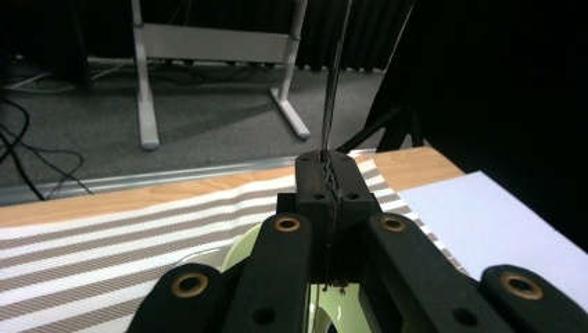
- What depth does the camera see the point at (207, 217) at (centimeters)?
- around 30.5 cm
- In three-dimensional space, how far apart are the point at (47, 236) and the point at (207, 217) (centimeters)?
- around 13.4 cm
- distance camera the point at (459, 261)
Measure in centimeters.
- around 32.9 cm
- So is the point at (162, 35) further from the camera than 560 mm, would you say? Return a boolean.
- true
